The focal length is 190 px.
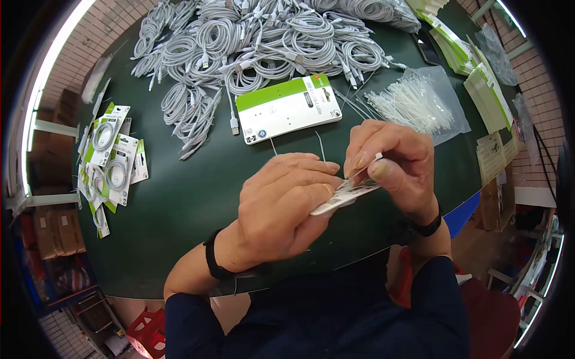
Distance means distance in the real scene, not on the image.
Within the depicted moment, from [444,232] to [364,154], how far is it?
26.1cm

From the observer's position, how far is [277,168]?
0.17m

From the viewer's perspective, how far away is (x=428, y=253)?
0.24 meters

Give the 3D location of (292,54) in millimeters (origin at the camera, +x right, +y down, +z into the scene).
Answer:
(10, -244, 273)

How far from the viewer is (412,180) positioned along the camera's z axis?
5.65 inches

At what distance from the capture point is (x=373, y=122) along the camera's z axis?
0.478ft

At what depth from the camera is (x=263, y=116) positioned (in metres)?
0.32

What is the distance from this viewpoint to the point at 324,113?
12.10 inches

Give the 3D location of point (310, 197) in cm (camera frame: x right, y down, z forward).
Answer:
(1.6, 0.7, 13.0)

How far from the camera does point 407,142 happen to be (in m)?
0.12

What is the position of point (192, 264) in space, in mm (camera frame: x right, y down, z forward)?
(-147, 119, 244)

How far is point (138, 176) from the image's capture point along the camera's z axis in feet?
1.15

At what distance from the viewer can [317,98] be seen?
1.010ft
